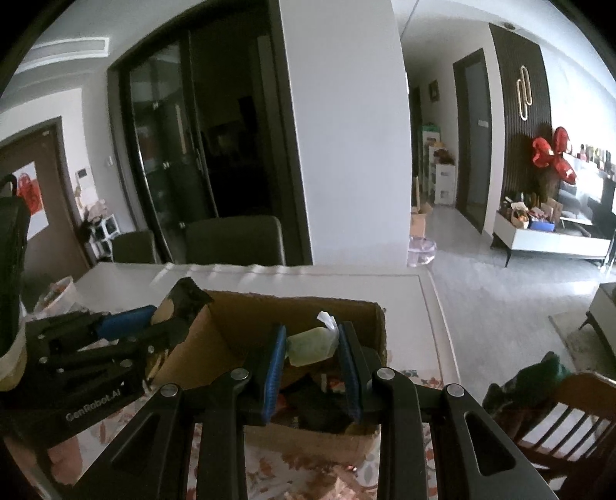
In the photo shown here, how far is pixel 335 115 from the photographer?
39.82 inches

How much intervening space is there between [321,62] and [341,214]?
0.859 meters

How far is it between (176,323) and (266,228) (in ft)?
1.764

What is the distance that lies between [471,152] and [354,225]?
94.17 inches

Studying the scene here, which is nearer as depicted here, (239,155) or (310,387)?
(310,387)

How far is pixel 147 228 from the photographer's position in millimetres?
1724

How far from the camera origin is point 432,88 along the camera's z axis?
8.890 ft

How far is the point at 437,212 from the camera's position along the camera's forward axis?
273.2cm

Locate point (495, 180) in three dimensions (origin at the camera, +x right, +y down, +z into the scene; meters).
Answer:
(1.771, -0.809, 1.672)

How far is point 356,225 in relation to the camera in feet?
4.322

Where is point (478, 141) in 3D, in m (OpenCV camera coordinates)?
(1.978, -1.460, 2.012)

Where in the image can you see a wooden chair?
(558, 423)

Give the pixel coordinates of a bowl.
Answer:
[58,292]

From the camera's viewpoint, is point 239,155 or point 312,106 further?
point 239,155

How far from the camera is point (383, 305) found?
0.450 meters

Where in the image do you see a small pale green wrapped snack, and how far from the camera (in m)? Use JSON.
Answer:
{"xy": [310, 344], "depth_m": 0.114}

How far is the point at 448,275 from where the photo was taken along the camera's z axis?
1635 millimetres

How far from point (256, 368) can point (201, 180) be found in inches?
66.00

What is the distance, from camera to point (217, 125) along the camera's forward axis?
1.268 metres

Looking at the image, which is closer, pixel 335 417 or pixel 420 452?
pixel 420 452
